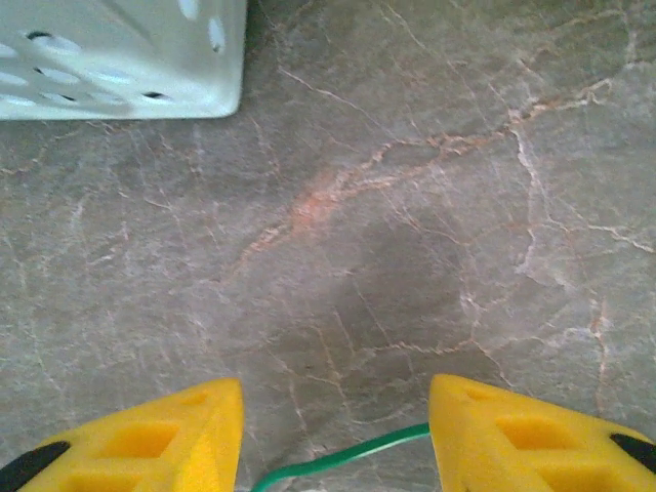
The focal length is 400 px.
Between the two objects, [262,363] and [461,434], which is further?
[262,363]

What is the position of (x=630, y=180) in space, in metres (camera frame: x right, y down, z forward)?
(0.079, -0.016, 0.105)

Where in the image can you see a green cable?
[338,460]

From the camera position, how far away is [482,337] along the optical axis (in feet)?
0.364

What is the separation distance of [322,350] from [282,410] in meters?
0.023

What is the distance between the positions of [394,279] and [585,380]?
57 mm

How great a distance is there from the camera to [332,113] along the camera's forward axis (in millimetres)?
120

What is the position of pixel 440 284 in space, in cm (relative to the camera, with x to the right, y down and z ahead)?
(3.1, 1.2, 11.3)

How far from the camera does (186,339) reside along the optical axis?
127mm

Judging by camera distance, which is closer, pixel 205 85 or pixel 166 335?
pixel 205 85

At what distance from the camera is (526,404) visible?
7.4 centimetres

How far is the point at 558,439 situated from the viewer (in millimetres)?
67

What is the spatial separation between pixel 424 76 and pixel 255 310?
8.5 centimetres

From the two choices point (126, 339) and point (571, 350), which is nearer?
point (571, 350)

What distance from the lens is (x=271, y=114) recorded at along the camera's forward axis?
0.123 m

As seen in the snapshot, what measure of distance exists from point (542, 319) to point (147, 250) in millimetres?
121

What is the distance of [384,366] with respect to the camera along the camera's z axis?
0.116m

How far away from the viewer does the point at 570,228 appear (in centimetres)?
10.7
